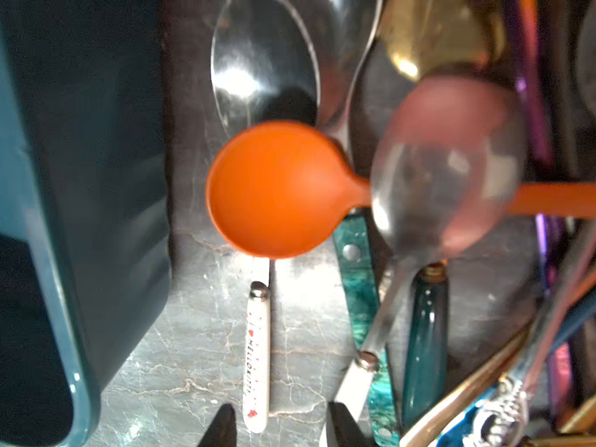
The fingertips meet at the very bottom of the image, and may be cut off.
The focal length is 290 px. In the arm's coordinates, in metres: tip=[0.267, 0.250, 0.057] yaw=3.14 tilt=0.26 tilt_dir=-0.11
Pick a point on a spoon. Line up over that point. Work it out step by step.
Spoon: at (432, 33)
Going straight down, the gripper lands at: (309, 328)
Error right in the picture ~ 0.031 m
Error up in the picture ~ 0.103 m
Picture right, in the arm's axes = (cos(yaw), sin(yaw)) = (cos(3.14), sin(3.14)) = (-1.000, 0.002)
Picture up, in the arm's axes = (-sin(yaw), cos(yaw)) = (-0.002, -1.000)
Move = error right * picture right + error up * picture up = 0.031 * (-1.000, 0.002) + 0.103 * (-0.002, -1.000) = (-0.031, -0.103) m
Target = tip + move = (0.267, 0.250) + (-0.031, -0.103) = (0.236, 0.147) m
Distance to move = sqrt((-0.031)**2 + (-0.103)**2) = 0.108 m
Lined up before the move (within 0.02 m)? 0.108 >= 0.02, so no
